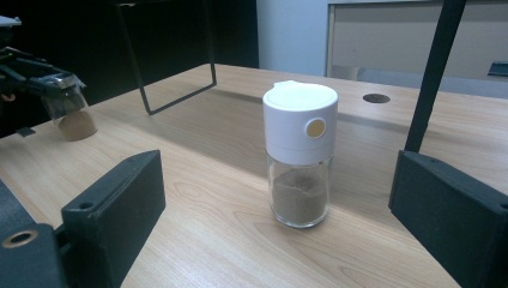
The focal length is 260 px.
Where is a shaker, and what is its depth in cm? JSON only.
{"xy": [298, 103], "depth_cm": 21.2}
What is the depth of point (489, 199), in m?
0.06
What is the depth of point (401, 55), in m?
1.50
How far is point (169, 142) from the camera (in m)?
0.44
